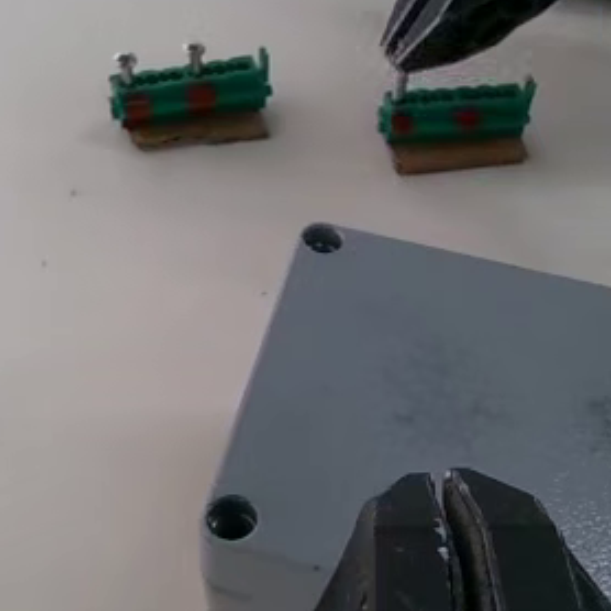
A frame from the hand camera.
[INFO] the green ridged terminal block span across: 1.5 centimetres.
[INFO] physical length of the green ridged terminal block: 4.4 centimetres.
